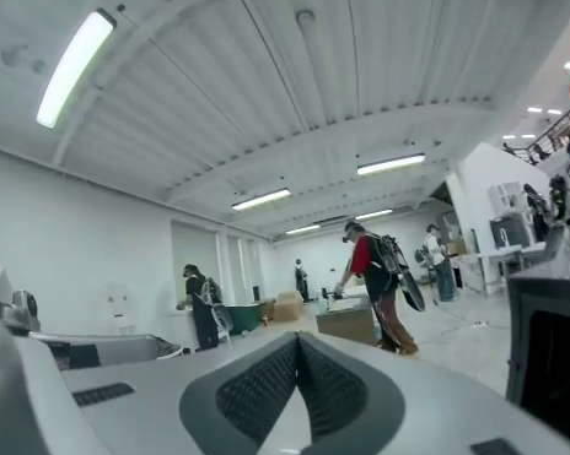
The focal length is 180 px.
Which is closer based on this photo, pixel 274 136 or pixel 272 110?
pixel 272 110

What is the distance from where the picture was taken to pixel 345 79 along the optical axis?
61.94 inches

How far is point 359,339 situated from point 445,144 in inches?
141.56

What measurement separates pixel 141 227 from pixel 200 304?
160.5 cm

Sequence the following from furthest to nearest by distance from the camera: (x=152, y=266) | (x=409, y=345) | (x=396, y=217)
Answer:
(x=396, y=217)
(x=152, y=266)
(x=409, y=345)

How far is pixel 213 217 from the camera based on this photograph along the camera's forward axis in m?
4.19

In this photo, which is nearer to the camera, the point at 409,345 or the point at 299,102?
the point at 409,345

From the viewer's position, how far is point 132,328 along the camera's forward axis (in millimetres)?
1910

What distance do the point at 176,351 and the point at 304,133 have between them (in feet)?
9.90

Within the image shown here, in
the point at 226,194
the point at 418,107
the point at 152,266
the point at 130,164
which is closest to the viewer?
the point at 418,107

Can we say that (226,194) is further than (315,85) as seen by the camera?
Yes

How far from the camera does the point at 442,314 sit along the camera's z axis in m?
2.08

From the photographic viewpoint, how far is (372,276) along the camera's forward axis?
1.66 m

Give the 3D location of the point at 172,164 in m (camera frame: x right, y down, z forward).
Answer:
(-1.620, -0.919, 2.443)

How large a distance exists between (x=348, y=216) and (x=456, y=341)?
380.7 cm

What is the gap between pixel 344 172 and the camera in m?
3.47

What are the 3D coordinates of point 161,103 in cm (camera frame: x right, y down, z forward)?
(-122.5, -124.1, 150.4)

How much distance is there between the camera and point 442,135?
2.37 m

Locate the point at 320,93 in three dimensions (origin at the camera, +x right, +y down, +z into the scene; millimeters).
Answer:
(353, -1433, 1751)

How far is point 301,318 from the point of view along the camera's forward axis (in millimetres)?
4226

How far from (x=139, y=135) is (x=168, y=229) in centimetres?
183.6

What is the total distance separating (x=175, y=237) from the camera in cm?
329.1

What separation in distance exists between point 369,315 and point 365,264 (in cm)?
58.8
